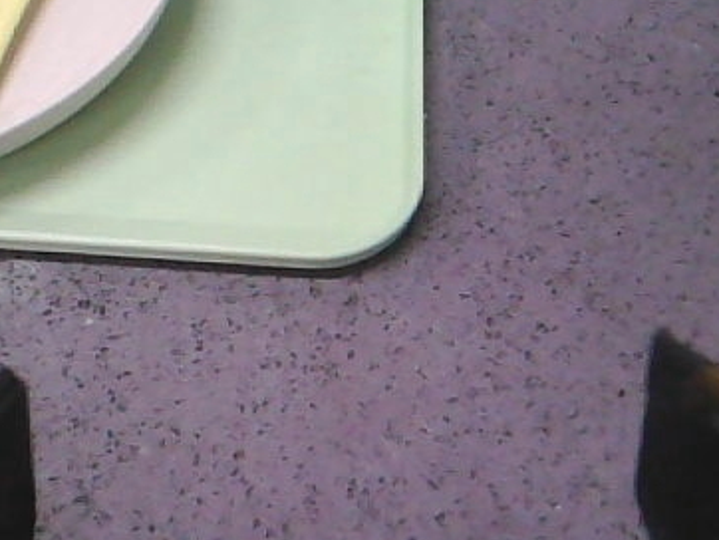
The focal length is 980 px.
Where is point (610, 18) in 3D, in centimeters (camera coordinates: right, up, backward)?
(9.7, 9.7, -37.5)

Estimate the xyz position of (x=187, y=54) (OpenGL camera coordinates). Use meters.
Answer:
(-0.063, 0.079, -0.351)

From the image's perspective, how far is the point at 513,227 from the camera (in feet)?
1.038

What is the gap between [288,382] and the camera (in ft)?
0.925

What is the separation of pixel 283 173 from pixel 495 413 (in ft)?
0.340

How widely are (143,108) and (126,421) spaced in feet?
0.384

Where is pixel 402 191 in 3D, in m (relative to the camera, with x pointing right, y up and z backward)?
(0.014, 0.025, -0.312)

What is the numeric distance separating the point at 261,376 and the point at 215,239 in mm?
48

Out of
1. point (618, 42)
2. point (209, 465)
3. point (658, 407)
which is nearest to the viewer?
point (658, 407)

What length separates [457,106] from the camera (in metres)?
0.346

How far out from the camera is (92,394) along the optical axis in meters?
0.276

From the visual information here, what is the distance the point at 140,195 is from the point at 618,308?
153 millimetres

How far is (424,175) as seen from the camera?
32.6 cm

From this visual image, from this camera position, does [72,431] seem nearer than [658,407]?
No

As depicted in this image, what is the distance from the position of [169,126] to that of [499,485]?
0.160 m

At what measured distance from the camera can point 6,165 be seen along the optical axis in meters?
0.318

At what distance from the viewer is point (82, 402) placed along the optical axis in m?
0.275

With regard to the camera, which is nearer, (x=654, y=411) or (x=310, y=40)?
(x=654, y=411)

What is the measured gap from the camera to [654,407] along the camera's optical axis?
0.115 metres

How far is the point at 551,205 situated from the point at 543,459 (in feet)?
0.288

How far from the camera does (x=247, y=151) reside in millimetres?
326

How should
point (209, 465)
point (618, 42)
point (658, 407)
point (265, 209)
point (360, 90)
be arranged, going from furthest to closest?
1. point (618, 42)
2. point (360, 90)
3. point (265, 209)
4. point (209, 465)
5. point (658, 407)

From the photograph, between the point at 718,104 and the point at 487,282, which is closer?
the point at 487,282
